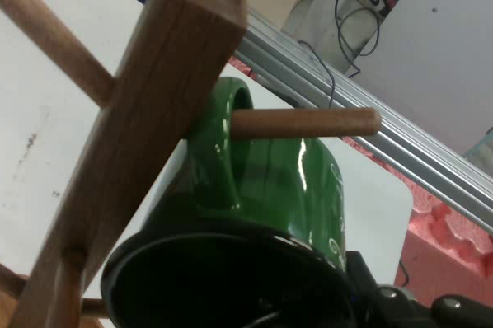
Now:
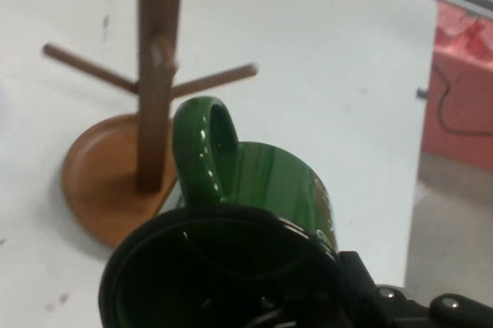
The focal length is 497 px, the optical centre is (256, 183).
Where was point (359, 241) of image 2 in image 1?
out of view
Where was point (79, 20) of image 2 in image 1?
out of view
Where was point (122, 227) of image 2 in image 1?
out of view
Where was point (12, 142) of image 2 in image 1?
out of view
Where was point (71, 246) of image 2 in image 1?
out of view
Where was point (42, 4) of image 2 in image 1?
out of view
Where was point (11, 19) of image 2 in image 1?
out of view
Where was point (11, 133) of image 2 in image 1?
out of view
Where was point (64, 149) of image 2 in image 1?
out of view
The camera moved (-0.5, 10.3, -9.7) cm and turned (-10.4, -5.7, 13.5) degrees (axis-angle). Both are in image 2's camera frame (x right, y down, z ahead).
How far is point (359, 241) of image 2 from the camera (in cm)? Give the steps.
Same point in image 1: out of view, so can't triangulate
Estimated depth ~ 48.3 cm
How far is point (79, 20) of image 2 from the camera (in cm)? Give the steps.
Same point in image 1: out of view, so can't triangulate
Estimated depth ~ 55.8 cm
